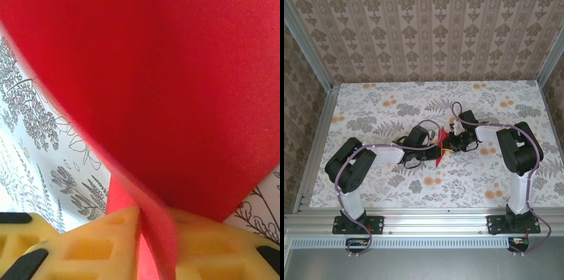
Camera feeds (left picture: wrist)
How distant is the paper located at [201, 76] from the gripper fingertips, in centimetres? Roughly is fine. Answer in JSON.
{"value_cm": 5}

